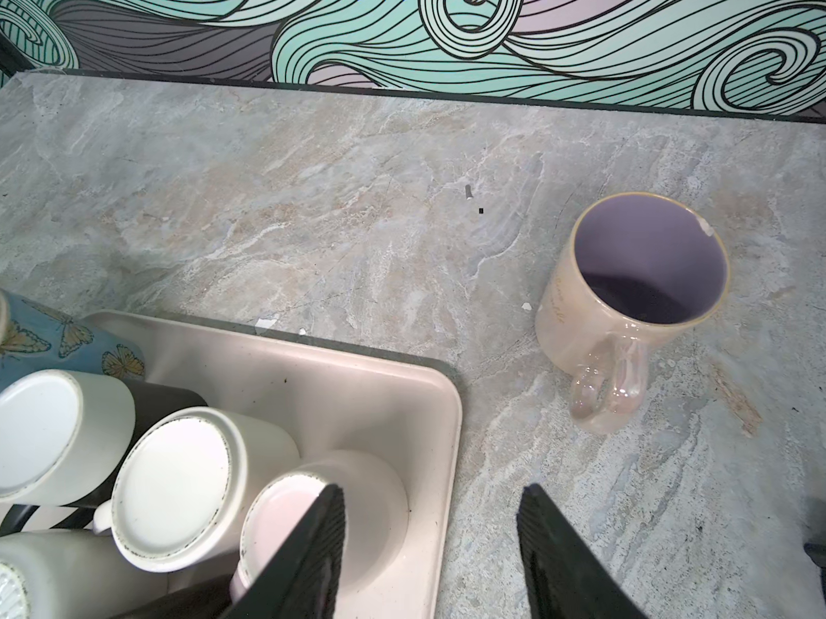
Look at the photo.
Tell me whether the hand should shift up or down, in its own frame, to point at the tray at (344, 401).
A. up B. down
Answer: B.
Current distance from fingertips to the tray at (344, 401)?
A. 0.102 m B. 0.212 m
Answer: B.
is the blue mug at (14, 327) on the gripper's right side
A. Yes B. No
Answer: B.
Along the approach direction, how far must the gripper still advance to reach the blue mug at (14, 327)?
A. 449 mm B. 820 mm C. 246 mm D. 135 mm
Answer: D.
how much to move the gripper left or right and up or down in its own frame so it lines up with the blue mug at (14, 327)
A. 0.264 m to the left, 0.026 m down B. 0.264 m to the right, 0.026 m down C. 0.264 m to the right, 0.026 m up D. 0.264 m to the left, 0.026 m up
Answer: A.
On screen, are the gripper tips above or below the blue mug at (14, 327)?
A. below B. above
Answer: A.
